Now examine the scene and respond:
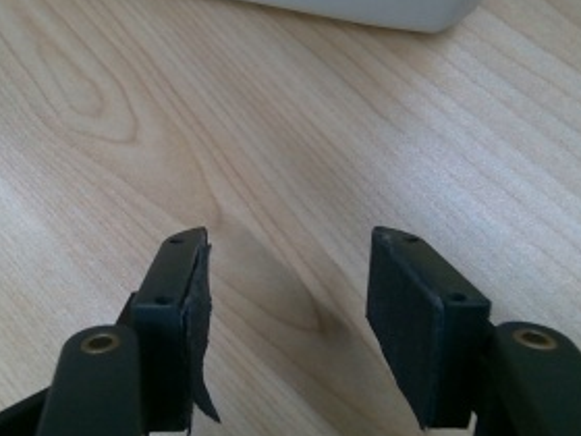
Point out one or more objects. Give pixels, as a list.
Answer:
- white box [333,1]

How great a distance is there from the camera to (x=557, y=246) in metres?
0.127

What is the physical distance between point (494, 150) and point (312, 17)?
0.214 ft

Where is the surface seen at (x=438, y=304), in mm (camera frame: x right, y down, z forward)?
(23, 13, 71)

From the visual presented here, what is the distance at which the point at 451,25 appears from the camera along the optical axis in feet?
0.415

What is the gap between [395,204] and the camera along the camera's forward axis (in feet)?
0.421

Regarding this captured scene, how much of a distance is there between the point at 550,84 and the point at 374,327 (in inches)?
3.38

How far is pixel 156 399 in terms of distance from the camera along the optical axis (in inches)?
2.76

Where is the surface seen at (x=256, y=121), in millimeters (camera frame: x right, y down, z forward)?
(-10, -28, 132)

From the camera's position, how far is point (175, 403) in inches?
2.78

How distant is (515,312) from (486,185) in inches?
1.37

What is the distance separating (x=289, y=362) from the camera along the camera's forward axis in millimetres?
121

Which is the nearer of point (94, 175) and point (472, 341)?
point (472, 341)

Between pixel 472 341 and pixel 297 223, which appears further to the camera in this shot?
pixel 297 223

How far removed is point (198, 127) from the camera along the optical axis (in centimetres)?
13.1

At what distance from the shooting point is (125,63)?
13.4cm

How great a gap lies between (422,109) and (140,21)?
0.089 metres
